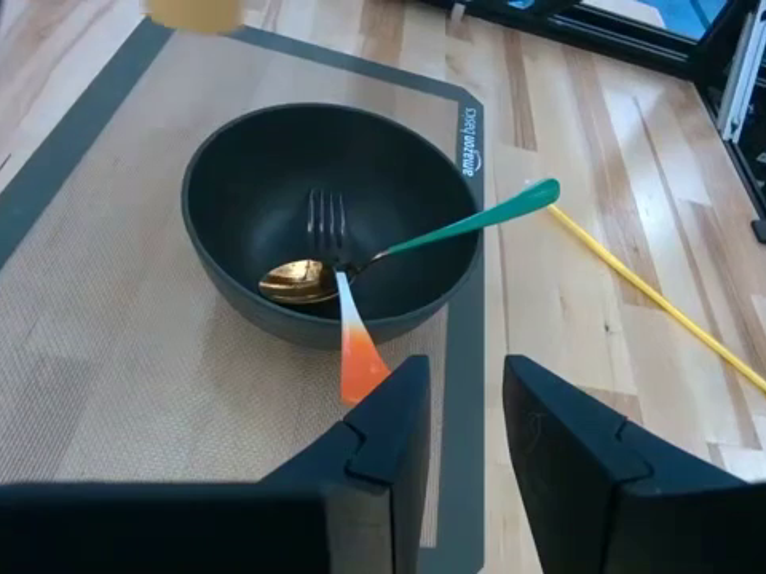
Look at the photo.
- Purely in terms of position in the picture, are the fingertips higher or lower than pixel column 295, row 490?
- The fingertips are higher in the picture.
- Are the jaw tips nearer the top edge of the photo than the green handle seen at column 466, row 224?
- No.
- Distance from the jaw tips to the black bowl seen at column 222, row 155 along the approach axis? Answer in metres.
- The black bowl seen at column 222, row 155 is 0.187 metres ahead.
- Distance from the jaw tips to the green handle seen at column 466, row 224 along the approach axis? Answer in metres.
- The green handle seen at column 466, row 224 is 0.176 metres ahead.
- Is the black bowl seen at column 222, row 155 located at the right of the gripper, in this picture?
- no
